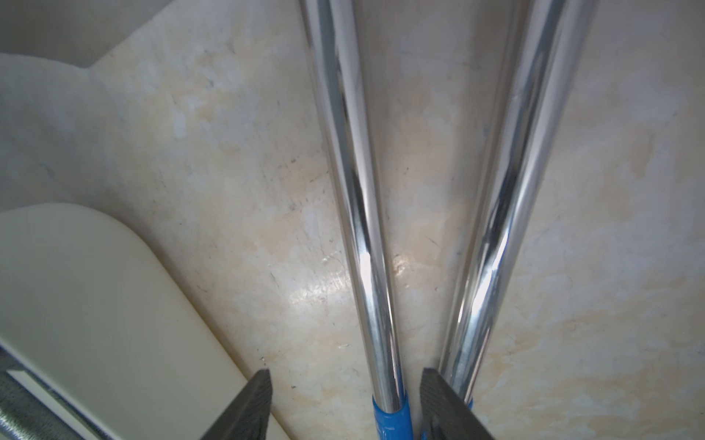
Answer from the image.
The TCP must translate sideways to align with the chrome shaft at column 549, row 25, by 0.063 meters to the right.
To face the chrome shaft at column 549, row 25 head-on, the arm should shift in its camera frame up.
The fingertips would draw even with the chrome shaft at column 549, row 25 after a forward move of 0.035 meters.
